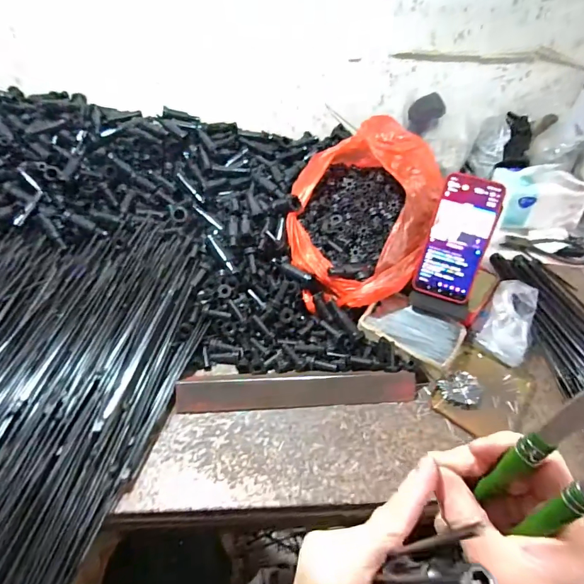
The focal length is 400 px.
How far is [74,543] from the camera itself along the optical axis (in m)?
0.40

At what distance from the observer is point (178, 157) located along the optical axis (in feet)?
2.48

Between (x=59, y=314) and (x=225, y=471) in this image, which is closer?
(x=225, y=471)

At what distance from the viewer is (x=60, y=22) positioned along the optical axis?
27.14 inches

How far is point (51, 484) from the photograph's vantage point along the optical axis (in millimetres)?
423

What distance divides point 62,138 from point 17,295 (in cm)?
30.6

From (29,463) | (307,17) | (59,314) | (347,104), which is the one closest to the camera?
(29,463)

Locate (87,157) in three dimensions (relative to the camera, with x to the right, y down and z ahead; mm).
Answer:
(-352, -236, 721)

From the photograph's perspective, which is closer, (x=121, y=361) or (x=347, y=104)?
(x=121, y=361)

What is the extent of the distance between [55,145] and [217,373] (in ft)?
1.58

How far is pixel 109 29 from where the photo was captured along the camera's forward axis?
0.69 meters

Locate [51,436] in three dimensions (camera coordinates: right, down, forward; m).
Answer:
(-0.248, 0.150, 0.450)

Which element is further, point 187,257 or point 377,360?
point 187,257

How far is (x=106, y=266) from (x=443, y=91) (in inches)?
26.87

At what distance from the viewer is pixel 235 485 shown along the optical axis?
0.44 meters

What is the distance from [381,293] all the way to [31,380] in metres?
0.43

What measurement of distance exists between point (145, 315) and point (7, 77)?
0.56 metres

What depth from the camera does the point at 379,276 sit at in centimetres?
53.6

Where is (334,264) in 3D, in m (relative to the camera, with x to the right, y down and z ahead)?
(0.063, -0.040, 0.571)

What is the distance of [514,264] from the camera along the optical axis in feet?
2.09

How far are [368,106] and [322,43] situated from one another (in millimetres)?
142

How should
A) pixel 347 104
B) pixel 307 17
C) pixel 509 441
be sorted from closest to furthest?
1. pixel 509 441
2. pixel 307 17
3. pixel 347 104

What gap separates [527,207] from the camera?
66.9 centimetres
